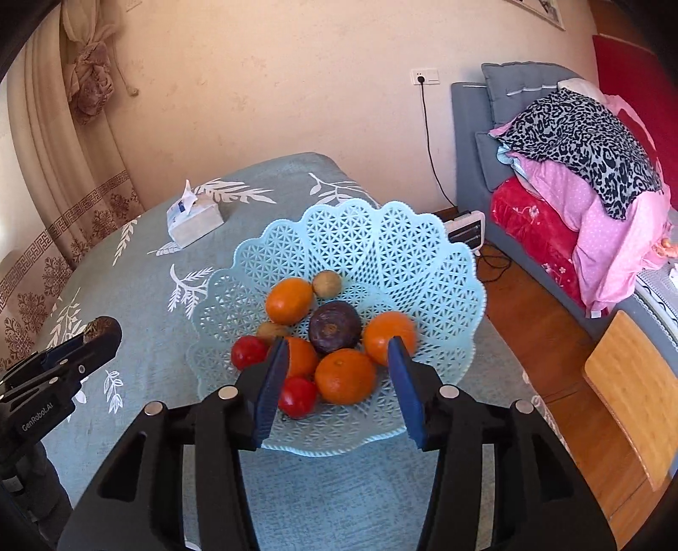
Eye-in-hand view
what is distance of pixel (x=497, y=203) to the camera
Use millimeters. 1103 mm
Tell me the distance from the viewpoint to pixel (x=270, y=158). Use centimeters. 107.8 cm
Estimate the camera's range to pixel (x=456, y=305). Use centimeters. 15.9 cm
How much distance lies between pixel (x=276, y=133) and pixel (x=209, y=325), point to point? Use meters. 1.084 m
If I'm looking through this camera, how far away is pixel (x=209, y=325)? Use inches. 7.5 in
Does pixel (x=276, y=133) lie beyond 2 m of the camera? nope
